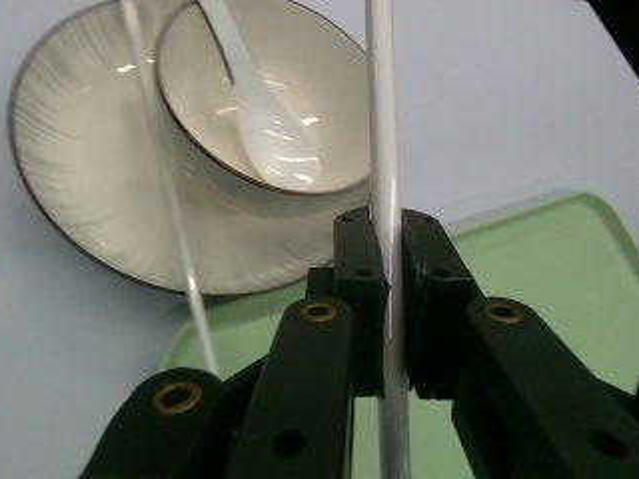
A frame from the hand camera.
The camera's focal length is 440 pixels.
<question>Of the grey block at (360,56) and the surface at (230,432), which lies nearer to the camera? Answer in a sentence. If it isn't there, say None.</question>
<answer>None</answer>
